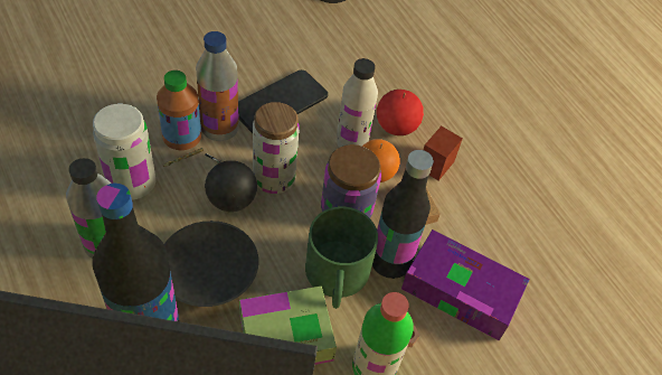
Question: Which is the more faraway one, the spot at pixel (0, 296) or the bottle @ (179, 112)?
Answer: the bottle @ (179, 112)

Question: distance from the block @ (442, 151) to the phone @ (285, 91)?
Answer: 0.285 m

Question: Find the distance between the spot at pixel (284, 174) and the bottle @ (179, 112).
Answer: 0.172 m

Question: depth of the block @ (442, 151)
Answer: 1.091 m

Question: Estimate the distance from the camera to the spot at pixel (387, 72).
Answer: 1.263 m

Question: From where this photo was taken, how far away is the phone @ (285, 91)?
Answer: 1.204 m

